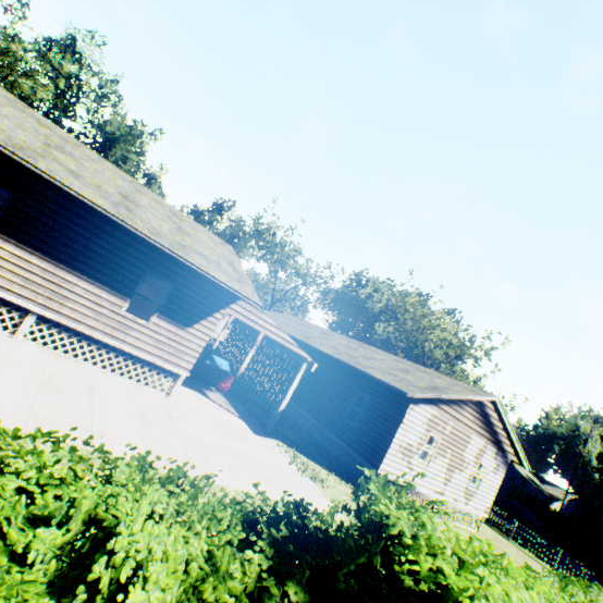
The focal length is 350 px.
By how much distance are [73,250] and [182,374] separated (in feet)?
17.8

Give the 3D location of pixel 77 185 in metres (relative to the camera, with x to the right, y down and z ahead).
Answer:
(-6.21, -3.22, 9.38)

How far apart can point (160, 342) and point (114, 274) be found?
2.73 meters

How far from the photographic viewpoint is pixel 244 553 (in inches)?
101

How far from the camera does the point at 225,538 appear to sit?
268 cm

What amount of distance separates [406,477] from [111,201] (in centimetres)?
1615

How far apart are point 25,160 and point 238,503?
9.59 meters

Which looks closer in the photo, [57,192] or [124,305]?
[57,192]

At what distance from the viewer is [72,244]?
10.2 meters

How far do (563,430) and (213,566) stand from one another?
94.5m

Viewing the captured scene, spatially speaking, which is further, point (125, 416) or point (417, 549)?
point (125, 416)

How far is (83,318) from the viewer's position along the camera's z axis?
10.7 metres

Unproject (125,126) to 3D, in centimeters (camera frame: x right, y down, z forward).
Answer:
(-3763, -3736, 7218)

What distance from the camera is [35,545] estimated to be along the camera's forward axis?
179 centimetres

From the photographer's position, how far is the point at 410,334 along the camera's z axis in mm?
67582

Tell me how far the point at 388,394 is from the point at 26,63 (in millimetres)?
50167

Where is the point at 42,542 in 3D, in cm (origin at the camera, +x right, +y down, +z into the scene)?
(-139, 129, 188)

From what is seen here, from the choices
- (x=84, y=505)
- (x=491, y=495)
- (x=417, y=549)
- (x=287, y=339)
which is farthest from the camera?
(x=491, y=495)

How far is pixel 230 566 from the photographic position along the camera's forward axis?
244cm

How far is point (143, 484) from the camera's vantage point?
2901 millimetres

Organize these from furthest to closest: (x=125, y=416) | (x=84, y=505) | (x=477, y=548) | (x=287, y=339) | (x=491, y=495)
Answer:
(x=491, y=495), (x=287, y=339), (x=125, y=416), (x=477, y=548), (x=84, y=505)

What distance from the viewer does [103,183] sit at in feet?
37.3

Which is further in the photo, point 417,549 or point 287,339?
point 287,339
